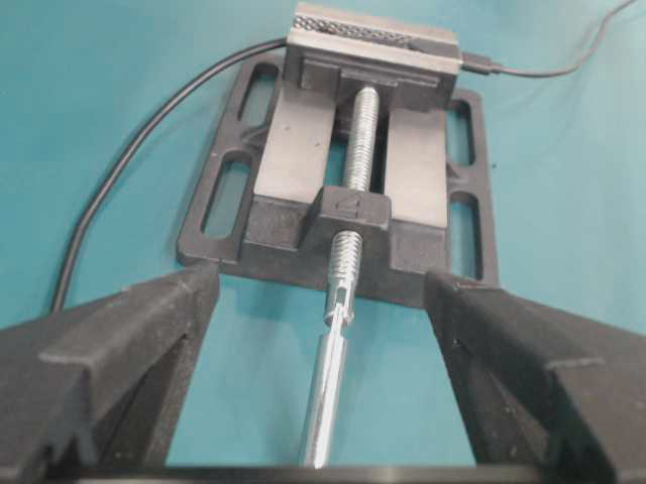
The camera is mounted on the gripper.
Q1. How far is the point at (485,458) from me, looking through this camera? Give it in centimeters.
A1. Around 12.5cm.

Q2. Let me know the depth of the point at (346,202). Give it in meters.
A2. Around 0.295m.

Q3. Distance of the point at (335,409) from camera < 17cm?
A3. No.

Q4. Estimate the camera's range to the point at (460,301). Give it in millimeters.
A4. Around 136mm.

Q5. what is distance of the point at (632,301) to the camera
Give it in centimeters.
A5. Around 35.3cm.

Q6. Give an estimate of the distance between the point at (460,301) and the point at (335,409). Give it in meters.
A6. Around 0.130m.

